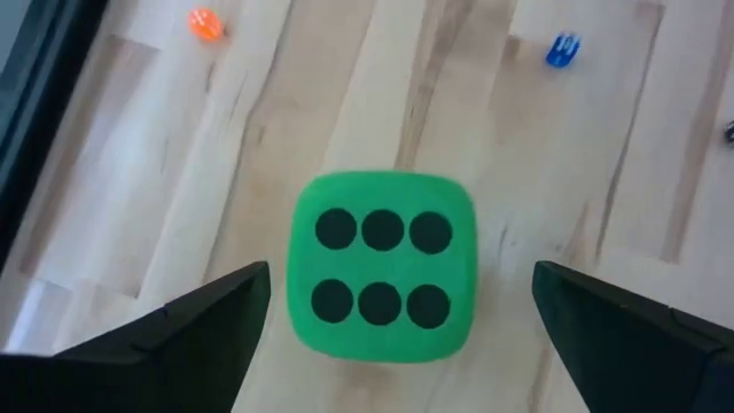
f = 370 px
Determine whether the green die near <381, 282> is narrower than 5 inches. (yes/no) Yes
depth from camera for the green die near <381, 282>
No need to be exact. 0.15 metres
